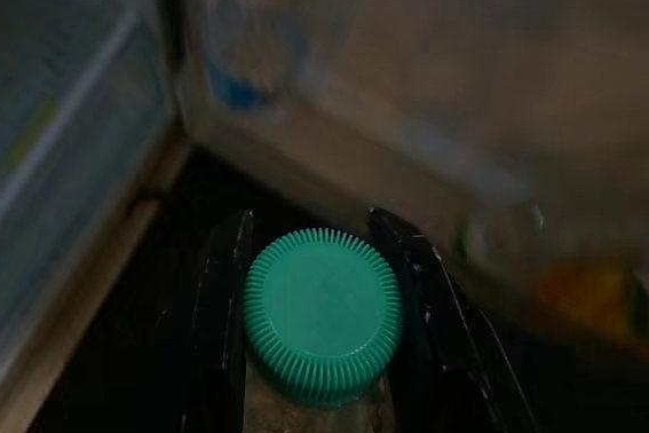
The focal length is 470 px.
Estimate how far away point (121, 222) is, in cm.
65.7
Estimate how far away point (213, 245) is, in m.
0.088
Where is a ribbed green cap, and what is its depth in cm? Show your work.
Position in the image: (323, 314)
Endpoints: (323, 228), (323, 406)
Span in the image = 406 - 228 = 178 px
Actual span ≈ 3.1 cm
Depth = focal length × actual span / span in the image = 470 × 3.1 / 178 = 8.2 cm
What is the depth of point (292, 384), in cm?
7.3
